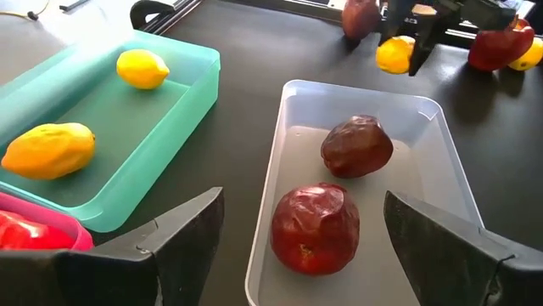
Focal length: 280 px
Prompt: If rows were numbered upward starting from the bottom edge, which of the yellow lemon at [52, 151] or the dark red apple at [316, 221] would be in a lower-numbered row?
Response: The dark red apple

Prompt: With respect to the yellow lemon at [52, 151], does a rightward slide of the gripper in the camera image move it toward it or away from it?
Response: Away from it

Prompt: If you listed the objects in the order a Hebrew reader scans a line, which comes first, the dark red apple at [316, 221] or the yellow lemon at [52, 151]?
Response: The dark red apple

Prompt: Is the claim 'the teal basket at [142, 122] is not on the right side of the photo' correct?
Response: Yes

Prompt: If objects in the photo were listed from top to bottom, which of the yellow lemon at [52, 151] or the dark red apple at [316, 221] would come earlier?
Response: The yellow lemon

